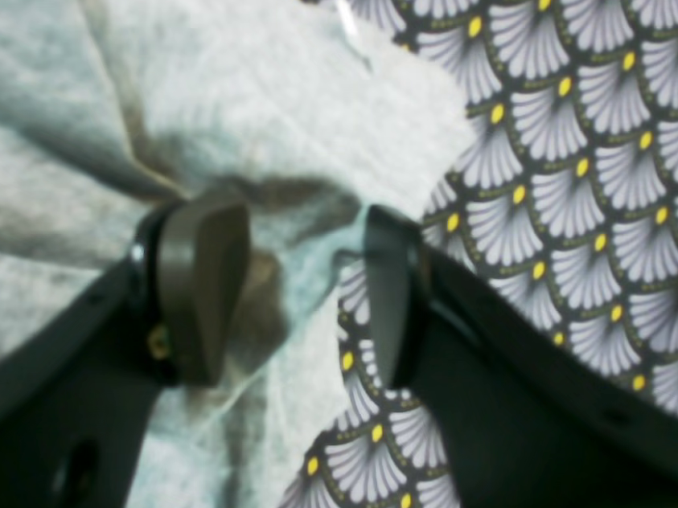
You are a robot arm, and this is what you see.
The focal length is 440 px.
> Is the separation between the surface at x=211, y=307 and the camera under 2 inches?
1: No
2: Yes
1
> Say the depth of the surface at x=110, y=366.
1: 1.6 inches
2: 9.1 inches
3: 5.1 inches
4: 2.8 inches
4
> Depth of the surface at x=160, y=215 from the viewer?
1: 3.3 inches
2: 1.8 inches
3: 1.0 inches
1
> Please tell me whether the surface at x=153, y=141 or the surface at x=481, y=354 is farther from the camera.
1: the surface at x=153, y=141
2: the surface at x=481, y=354
1
> In this image, which is closer: the surface at x=159, y=12 or the surface at x=580, y=371?
1: the surface at x=159, y=12
2: the surface at x=580, y=371
2
> Please compute the straight-line distance between the surface at x=160, y=215 and the surface at x=580, y=371.
1: 7.1 inches
2: 4.6 inches
3: 3.0 inches
3
